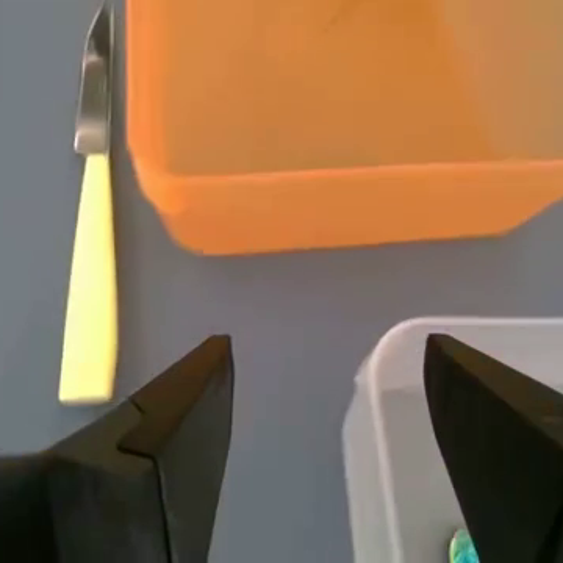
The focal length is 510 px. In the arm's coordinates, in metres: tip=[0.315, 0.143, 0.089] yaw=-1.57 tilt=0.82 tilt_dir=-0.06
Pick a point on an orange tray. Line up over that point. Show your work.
Orange tray: at (349, 122)
Where the gripper would land: (289, 442)
Gap right in the picture ≈ 0.032 m
Gap up in the picture ≈ 0.161 m
Picture right, in the arm's axes = (cos(yaw), sin(yaw)) = (cos(-1.57), sin(-1.57)) = (0.001, -1.000)
Picture up, in the arm's axes = (-sin(yaw), cos(yaw)) = (1.000, 0.001)
Move = gap right × picture right + gap up × picture up = 0.032 × (0.001, -1.000) + 0.161 × (1.000, 0.001) = (0.161, -0.032) m
Target = tip + move = (0.315, 0.143) + (0.161, -0.032) = (0.476, 0.111) m
Length of the move = √(0.161² + (-0.032)²) = 0.164 m
Lined up already (within 0.02 m)? 0.164 ≥ 0.02, so no
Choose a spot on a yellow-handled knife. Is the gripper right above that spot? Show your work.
Yellow-handled knife: at (88, 330)
Where the gripper would land: (289, 442)
Gap right in the picture ≈ -0.080 m
Gap up in the picture ≈ 0.038 m
Picture right, in the arm's axes = (cos(yaw), sin(yaw)) = (cos(-1.57), sin(-1.57)) = (0.001, -1.000)
Picture up, in the arm's axes = (-sin(yaw), cos(yaw)) = (1.000, 0.001)
Move = gap right × picture right + gap up × picture up = -0.080 × (0.001, -1.000) + 0.038 × (1.000, 0.001) = (0.038, 0.080) m
Target = tip + move = (0.315, 0.143) + (0.038, 0.080) = (0.353, 0.223) m
Length of the move = √(0.038² + 0.080²) = 0.089 m
Lined up (within 0.02 m)? 0.089 ≥ 0.02, so no
